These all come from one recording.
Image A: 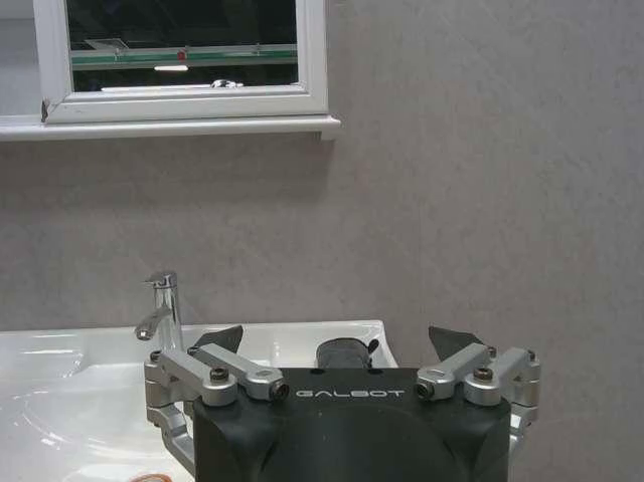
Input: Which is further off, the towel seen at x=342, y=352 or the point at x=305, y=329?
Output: point at x=305, y=329
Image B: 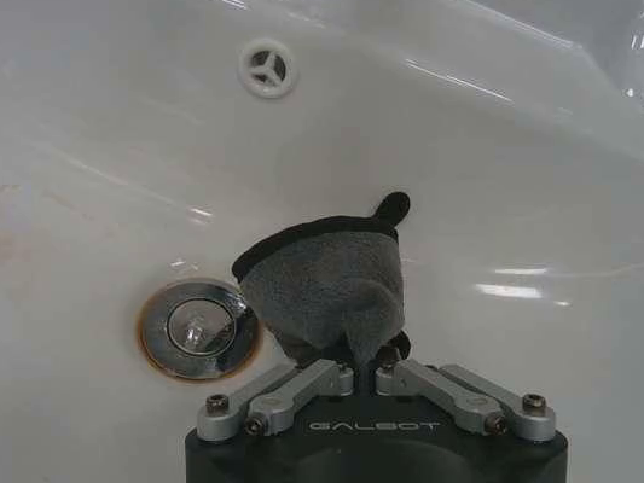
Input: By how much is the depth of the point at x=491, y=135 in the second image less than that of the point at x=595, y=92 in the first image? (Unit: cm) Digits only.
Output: 54.9
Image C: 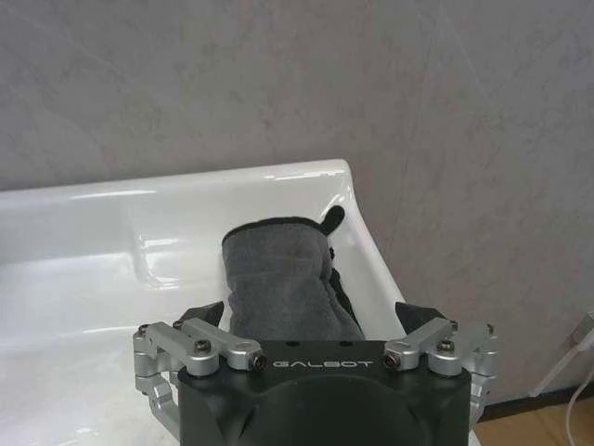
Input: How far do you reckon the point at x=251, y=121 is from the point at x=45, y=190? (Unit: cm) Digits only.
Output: 20.3
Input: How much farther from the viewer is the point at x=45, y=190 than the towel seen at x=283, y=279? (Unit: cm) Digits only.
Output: 6.6
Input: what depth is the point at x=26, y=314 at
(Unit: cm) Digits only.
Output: 31.2
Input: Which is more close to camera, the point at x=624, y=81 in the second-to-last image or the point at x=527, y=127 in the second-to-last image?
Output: point at x=527, y=127 in the second-to-last image
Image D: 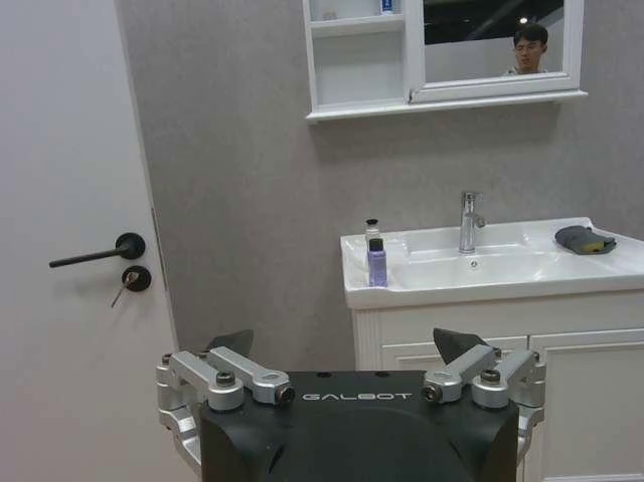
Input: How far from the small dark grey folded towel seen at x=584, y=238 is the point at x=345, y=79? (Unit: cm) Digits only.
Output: 84.0
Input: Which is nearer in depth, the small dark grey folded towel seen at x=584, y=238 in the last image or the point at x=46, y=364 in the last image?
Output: point at x=46, y=364 in the last image
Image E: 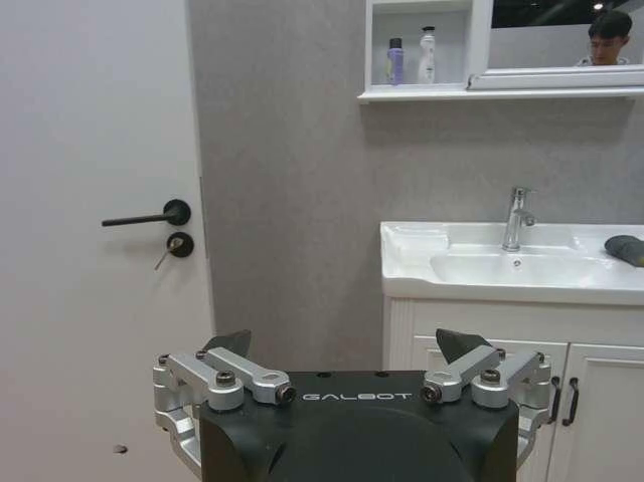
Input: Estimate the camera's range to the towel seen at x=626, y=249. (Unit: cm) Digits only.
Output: 100.9
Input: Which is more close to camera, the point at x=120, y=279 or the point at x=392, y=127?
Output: point at x=120, y=279
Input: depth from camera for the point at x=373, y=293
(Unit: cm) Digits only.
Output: 126.2
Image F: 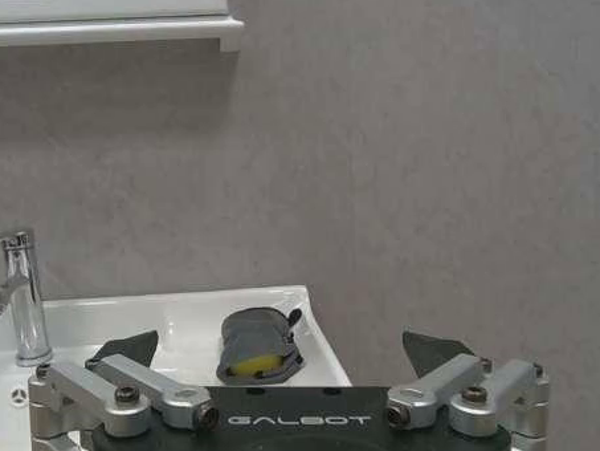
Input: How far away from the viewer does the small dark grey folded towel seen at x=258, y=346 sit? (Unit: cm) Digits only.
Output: 62.9
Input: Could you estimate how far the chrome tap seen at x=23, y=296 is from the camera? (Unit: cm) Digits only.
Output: 67.5
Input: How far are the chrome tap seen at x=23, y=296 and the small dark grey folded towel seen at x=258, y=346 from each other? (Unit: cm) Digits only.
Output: 33.4
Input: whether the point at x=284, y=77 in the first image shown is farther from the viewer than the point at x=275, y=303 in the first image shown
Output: No
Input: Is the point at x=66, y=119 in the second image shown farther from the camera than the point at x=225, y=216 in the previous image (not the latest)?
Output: No
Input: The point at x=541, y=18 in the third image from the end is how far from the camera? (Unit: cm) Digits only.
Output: 109.3
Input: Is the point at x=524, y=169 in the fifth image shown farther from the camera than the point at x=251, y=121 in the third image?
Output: Yes
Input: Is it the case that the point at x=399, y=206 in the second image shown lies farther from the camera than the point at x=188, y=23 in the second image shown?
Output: Yes
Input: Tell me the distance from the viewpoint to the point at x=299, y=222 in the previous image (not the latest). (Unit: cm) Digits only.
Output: 124.3
